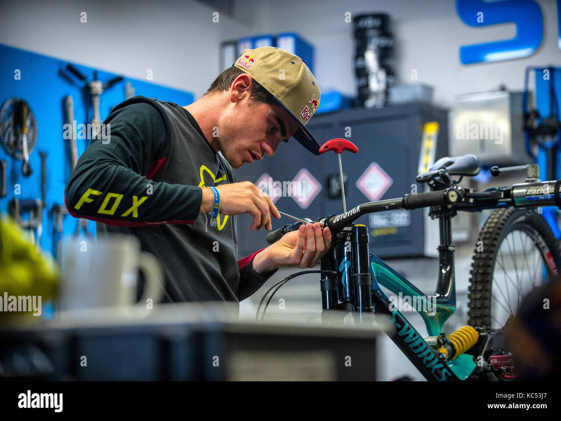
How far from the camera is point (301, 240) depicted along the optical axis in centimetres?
129

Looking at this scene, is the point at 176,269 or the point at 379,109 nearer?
the point at 176,269

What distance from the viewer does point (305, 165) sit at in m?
4.08

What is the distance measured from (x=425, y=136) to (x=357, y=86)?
0.62m

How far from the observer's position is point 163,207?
1.03 meters

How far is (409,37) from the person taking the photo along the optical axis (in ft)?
13.9

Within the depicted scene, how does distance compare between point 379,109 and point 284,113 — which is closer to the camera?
point 284,113

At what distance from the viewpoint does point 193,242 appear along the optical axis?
1283 millimetres

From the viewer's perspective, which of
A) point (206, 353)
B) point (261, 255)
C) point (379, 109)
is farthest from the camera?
point (379, 109)

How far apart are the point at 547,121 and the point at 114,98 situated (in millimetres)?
2306

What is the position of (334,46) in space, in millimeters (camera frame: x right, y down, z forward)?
(372, -1122, 4507)

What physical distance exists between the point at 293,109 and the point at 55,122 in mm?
2196

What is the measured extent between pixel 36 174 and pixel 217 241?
2033 millimetres

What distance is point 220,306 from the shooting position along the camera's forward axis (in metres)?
1.18

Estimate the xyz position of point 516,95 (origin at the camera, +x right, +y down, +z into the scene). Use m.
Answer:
(1.30, -0.63, 3.61)

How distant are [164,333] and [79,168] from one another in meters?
0.61

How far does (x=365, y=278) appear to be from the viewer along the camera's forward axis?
1229 millimetres

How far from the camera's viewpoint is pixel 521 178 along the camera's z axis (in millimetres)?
3695

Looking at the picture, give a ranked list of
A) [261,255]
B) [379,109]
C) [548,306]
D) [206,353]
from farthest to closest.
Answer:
[379,109]
[261,255]
[548,306]
[206,353]

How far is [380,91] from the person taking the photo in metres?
4.01

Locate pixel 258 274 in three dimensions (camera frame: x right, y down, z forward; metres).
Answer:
(-0.05, 0.14, 1.48)

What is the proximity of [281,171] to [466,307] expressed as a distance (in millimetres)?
1411

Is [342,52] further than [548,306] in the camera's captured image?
Yes
